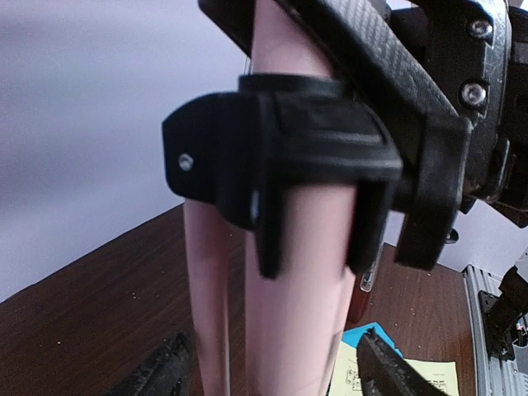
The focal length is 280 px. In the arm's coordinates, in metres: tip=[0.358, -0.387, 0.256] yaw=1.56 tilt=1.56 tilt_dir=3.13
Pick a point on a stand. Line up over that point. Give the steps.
Stand: at (289, 272)
Where the gripper would land: below the image
Error right in the image ≈ -0.006 m
Error up in the image ≈ -0.020 m (measured in the arm's xy plane; from this camera angle, the point appears above the landing spot)
Image right, in the arm's axes = (cos(yaw), sin(yaw)) = (cos(1.56), sin(1.56)) = (0.011, 1.000)
Image up, in the arm's axes = (-sin(yaw), cos(yaw)) = (-1.000, 0.011)
Move = error right × image right + error up × image up = -0.006 × (0.011, 1.000) + (-0.020) × (-1.000, 0.011) = (0.020, -0.006) m
New position = tip + move = (0.358, -0.387) + (0.020, -0.006) = (0.378, -0.393) m
Length of the move = √(0.020² + (-0.006)²) = 0.021 m
Lined up before the move (within 0.02 m)? 0.021 ≥ 0.02, so no
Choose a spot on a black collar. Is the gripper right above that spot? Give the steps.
Black collar: at (280, 165)
Where the gripper would land: below the image
Error right in the image ≈ -0.011 m
Error up in the image ≈ -0.019 m (measured in the arm's xy plane; from this camera angle, the point appears above the landing spot)
Image right, in the arm's axes = (cos(yaw), sin(yaw)) = (cos(1.56), sin(1.56)) = (0.011, 1.000)
Image up, in the arm's axes = (-sin(yaw), cos(yaw)) = (-1.000, 0.011)
Move = error right × image right + error up × image up = -0.011 × (0.011, 1.000) + (-0.019) × (-1.000, 0.011) = (0.019, -0.011) m
New position = tip + move = (0.358, -0.387) + (0.019, -0.011) = (0.377, -0.398) m
Length of the move = √(0.019² + (-0.011)²) = 0.022 m
Lined up (within 0.02 m)? 0.022 ≥ 0.02, so no
